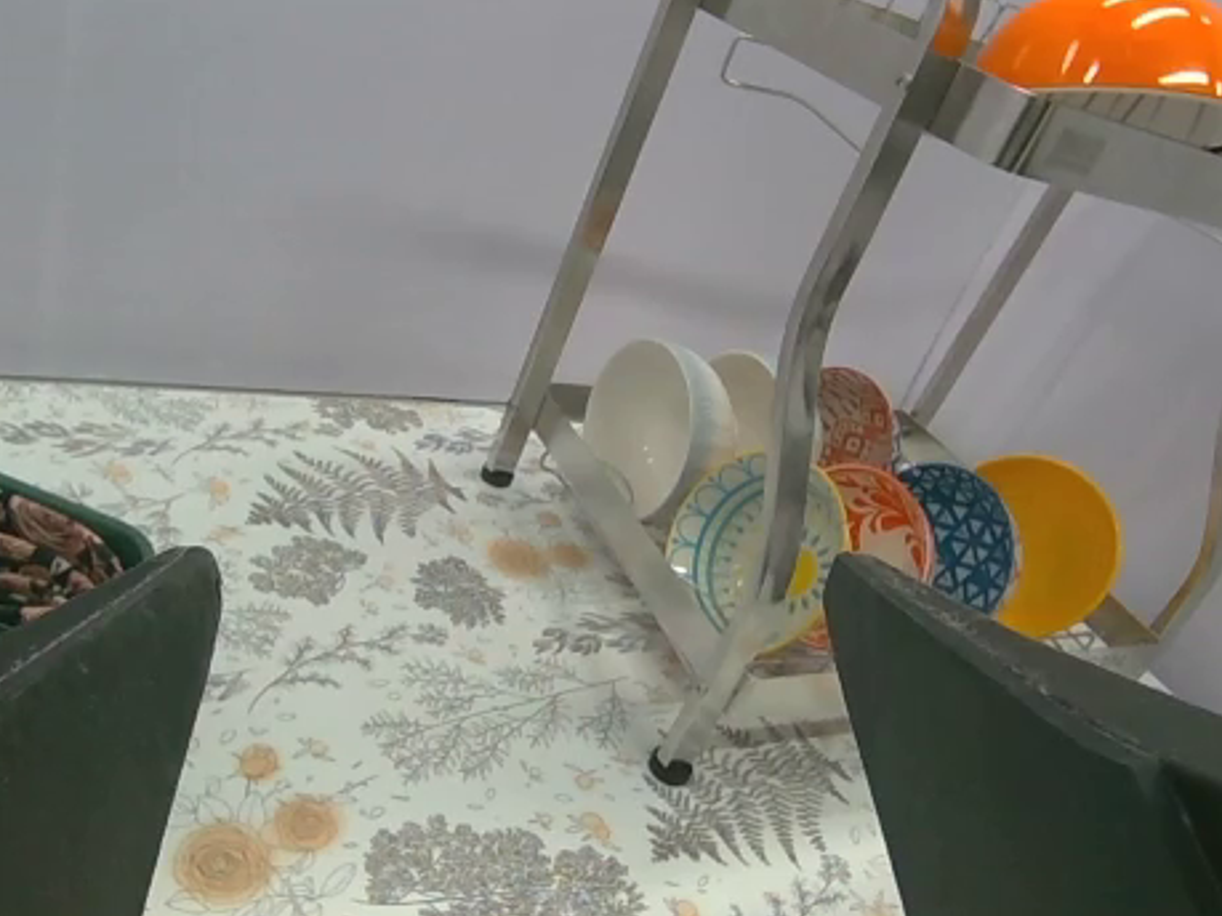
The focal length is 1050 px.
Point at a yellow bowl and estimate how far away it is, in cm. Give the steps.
Location: (1063, 512)
Edge pixels: (1042, 457), (1067, 628)
Apparent size = √((1067 − 1042)² + (628 − 457)²) = 173 px
Real size ≈ 11.7 cm
Distance = focal length × real size / apparent size = 1050 × 11.7 / 173 = 71.0 cm
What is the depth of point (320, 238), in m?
0.729
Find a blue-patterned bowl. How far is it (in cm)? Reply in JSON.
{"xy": [714, 547], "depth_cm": 63.9}
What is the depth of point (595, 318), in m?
0.867
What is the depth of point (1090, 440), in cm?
90.3
